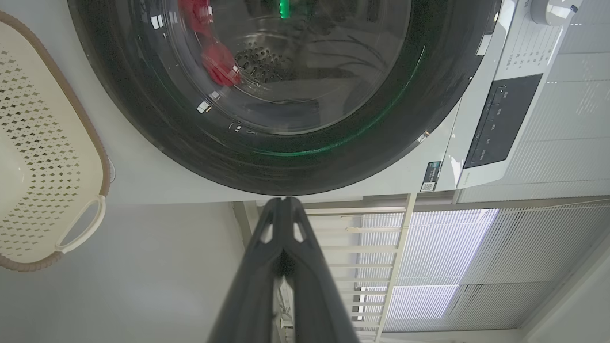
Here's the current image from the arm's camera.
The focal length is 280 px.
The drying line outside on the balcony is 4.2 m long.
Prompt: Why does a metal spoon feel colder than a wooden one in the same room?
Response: Metal conducts heat away from your hand faster than wood does.

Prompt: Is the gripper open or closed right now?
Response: It looks closed.

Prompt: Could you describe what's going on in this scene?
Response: The view appears turned on its side and shows a white front-loading washing machine with a round dark door and something red visible inside. A cream-coloured perforated basket sits on the left, and window blinds and pale railings are on the right and below. Dark gripper fingers reach in from the bottom edge.

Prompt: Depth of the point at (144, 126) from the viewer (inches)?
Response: 15.6

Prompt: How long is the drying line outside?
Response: The drying line is 4.2 m long.

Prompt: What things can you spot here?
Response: Washing machine, red item, perforated basket, blinds, railings, gripper

